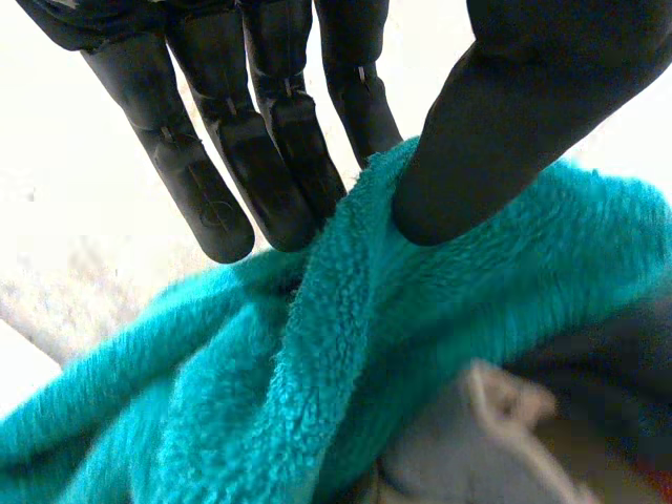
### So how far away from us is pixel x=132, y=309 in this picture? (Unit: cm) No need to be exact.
That's 48cm.

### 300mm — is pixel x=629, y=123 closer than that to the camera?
no

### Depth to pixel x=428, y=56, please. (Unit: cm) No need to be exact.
I'd say 52cm.

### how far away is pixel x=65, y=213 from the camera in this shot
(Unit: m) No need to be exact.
Depth: 0.47m.

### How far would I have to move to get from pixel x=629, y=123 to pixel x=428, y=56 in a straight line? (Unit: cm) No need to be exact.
About 25cm.

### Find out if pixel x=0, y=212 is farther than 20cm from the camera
yes

